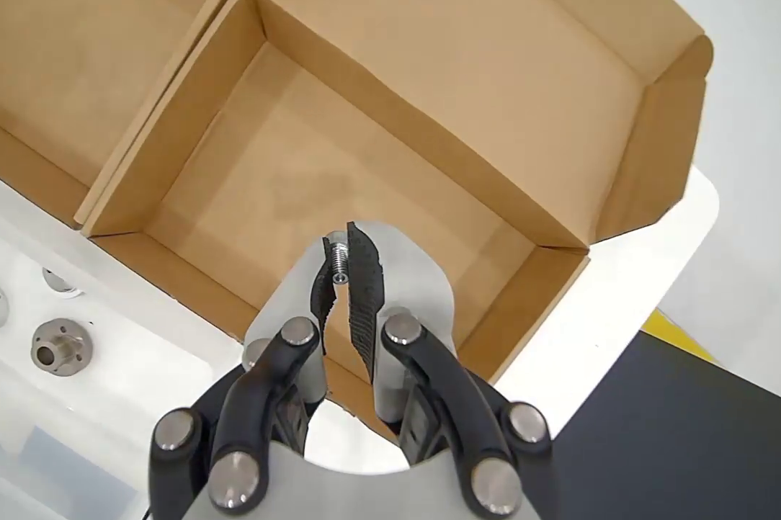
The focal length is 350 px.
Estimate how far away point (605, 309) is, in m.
0.33
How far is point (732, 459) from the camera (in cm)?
61.3
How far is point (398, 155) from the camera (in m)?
0.31
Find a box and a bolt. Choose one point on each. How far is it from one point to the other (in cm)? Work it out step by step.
Box: pixel (442, 59), depth ≈ 25.5 cm
Bolt: pixel (493, 479), depth ≈ 5.6 cm
Offset across the image ≈ 18.3 cm
Depth offset = 25.5 − 5.6 = 19.9 cm
Distance = √(offset across the image² + depth offset²) = √(18.3² + 19.9²) = 27.0 cm
